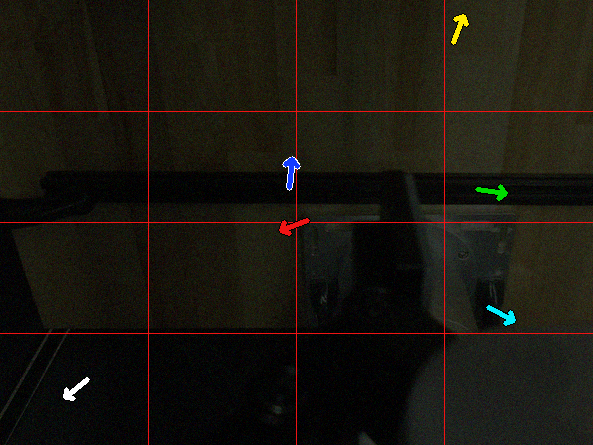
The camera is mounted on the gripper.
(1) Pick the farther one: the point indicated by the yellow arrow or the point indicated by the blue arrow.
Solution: the point indicated by the blue arrow
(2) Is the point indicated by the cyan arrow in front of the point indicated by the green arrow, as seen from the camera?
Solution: no
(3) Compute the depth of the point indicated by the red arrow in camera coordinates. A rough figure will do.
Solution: 543 millimeters
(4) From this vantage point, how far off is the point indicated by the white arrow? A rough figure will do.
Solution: 842 millimeters
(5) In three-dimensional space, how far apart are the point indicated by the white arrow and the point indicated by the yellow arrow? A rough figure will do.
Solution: 711 millimeters
